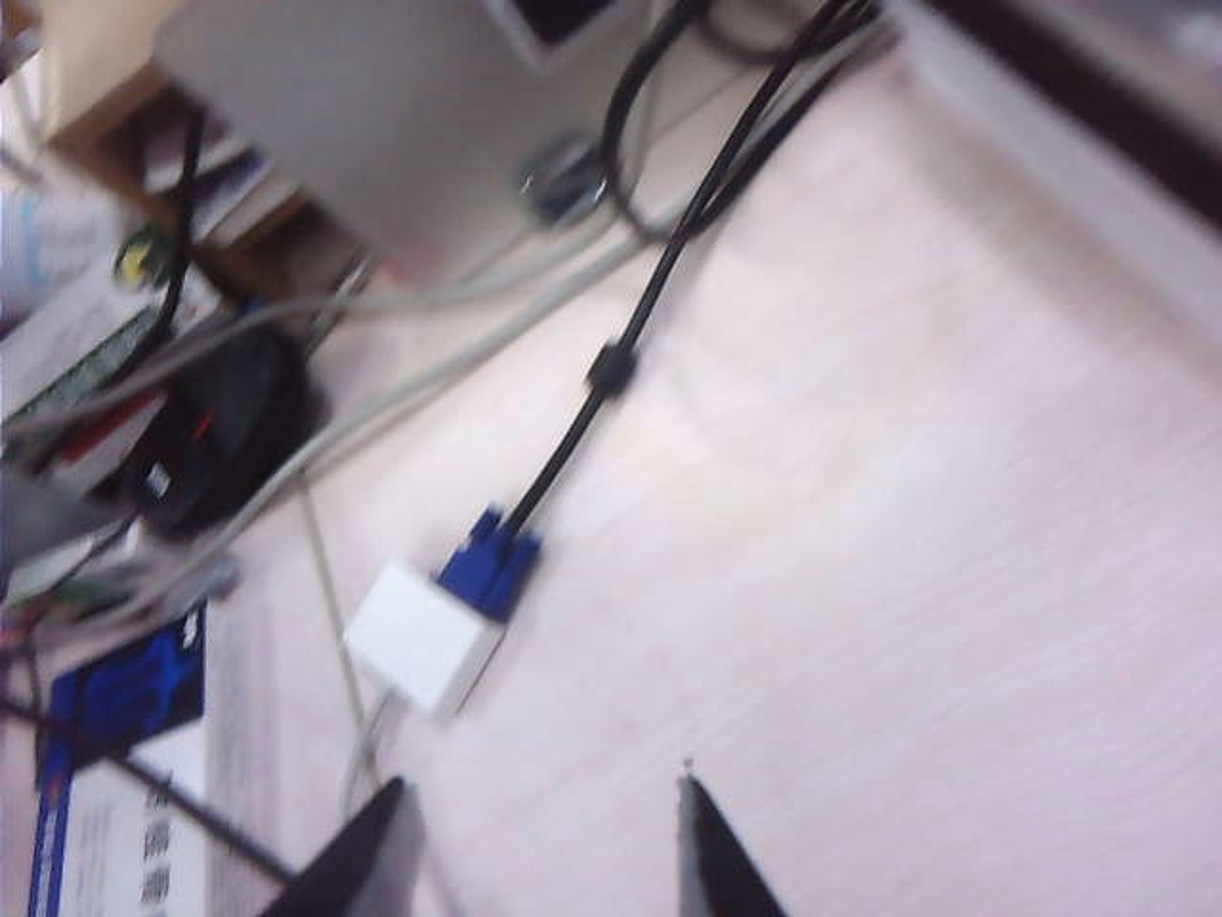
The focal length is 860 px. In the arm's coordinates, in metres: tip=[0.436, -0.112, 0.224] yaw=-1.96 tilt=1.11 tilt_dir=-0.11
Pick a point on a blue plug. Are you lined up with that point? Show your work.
Blue plug: at (493, 566)
Where the gripper would land if lowered vertically: (911, 914)
Error right in the picture ≈ -0.131 m
Error up in the picture ≈ 0.115 m
Picture right, in the arm's axes = (cos(yaw), sin(yaw)) = (cos(-1.96), sin(-1.96)) = (-0.379, -0.925)
Picture up, in the arm's axes = (-sin(yaw), cos(yaw)) = (0.925, -0.379)
Move = error right × picture right + error up × picture up = -0.131 × (-0.379, -0.925) + 0.115 × (0.925, -0.379) = (0.156, 0.078) m
Goal = tip + move = (0.436, -0.112) + (0.156, 0.078) = (0.592, -0.034) m
Distance to move = √(0.156² + 0.078²) = 0.174 m
Lined up (within 0.02 m)? 0.174 ≥ 0.02, so no
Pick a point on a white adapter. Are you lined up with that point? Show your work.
White adapter: at (422, 637)
Where the gripper would land if lowered vertically: (911, 914)
Error right in the picture ≈ -0.162 m
Error up in the picture ≈ 0.091 m
Picture right, in the arm's axes = (cos(yaw), sin(yaw)) = (cos(-1.96), sin(-1.96)) = (-0.379, -0.925)
Picture up, in the arm's axes = (-sin(yaw), cos(yaw)) = (0.925, -0.379)
Move = error right × picture right + error up × picture up = -0.162 × (-0.379, -0.925) + 0.091 × (0.925, -0.379) = (0.146, 0.115) m
Goal = tip + move = (0.436, -0.112) + (0.146, 0.115) = (0.582, 0.003) m
Distance to move = √(0.146² + 0.115²) = 0.186 m
Lined up (within 0.02 m)? 0.186 ≥ 0.02, so no
